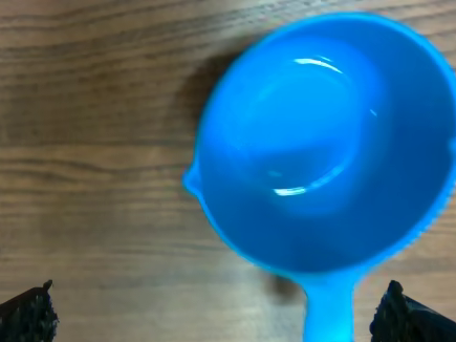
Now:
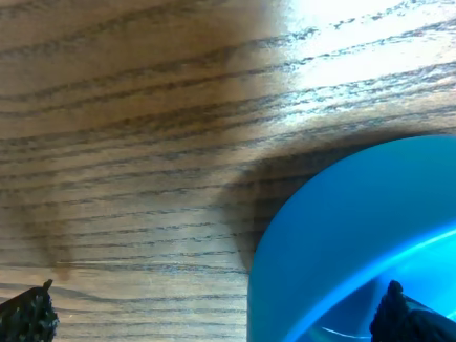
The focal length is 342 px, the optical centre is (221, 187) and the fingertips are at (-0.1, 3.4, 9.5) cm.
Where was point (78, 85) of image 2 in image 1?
[92, 9]
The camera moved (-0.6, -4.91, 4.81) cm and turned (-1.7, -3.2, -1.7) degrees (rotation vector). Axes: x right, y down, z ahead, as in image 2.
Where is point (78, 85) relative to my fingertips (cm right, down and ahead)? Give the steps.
Match in image 1: (92, 9)
Lens distortion: small
Corrected for the turn = (92, 9) rotated by (1.7, 3.2, 1.7) degrees = (117, -4)
Shift in y = -4 - 85 = -89 px
Pixels from centre = -4 - 187 = -191 px
Depth = (focal length × move down - pixels from centre × move ahead) / shift = (342 × (-4.91) - (-191) × 4.81) / (-89) = (-1679.22 - (-918.71)) / (-89) = -760.51 / (-89) = 8.5 cm
Right of the camera = (x - centre x) × depth / focal length = (78 - 221) × 8.5 / 342 = -3.6 cm
Down from the camera = (y - centre y) × depth / focal length = (85 - 187) × 8.5 / 342 = -2.5 cm
Offset = (right, down, depth) - fingertips = (-3.6, -2.5, 8.5) - (-0.1, 3.4, 9.5) = (-3.5, -5.9, -1.0) cm
Between the fingers? no
